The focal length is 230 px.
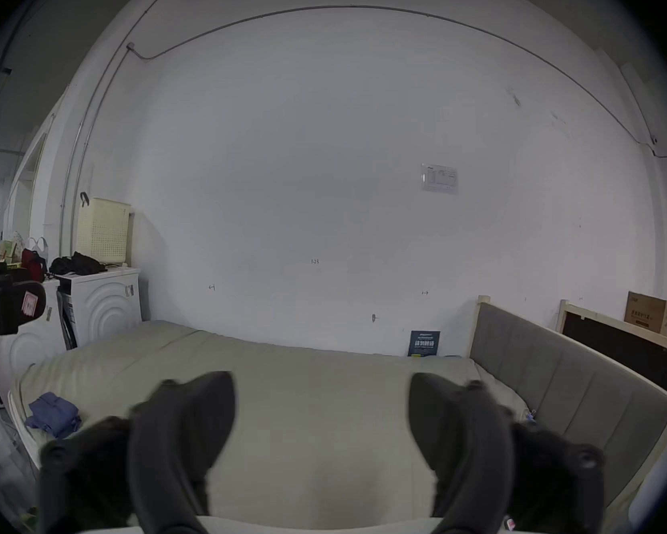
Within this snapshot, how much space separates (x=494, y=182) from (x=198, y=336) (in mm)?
1973

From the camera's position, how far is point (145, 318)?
1.35m

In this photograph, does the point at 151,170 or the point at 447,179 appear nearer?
the point at 447,179

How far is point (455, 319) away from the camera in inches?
46.17

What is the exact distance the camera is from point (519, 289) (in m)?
1.12

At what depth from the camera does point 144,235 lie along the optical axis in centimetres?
131.1

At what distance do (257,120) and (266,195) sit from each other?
0.53 meters

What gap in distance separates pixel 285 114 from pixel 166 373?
4.937ft

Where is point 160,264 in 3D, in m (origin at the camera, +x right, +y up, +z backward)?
(-1.221, 0.027, -1.306)

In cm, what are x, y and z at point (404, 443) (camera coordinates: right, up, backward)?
(20.9, -49.4, -49.5)

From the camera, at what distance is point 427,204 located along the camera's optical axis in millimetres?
1160

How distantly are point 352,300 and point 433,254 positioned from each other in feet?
1.67

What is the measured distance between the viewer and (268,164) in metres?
1.21

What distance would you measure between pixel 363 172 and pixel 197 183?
105.3 centimetres

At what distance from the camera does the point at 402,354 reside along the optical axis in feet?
3.78

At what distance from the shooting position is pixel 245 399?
64.8 cm

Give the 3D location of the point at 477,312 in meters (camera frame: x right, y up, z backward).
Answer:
(0.807, -0.246, -1.095)

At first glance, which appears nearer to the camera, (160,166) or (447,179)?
(447,179)

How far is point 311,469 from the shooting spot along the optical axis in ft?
1.31

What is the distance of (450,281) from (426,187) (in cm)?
53.5
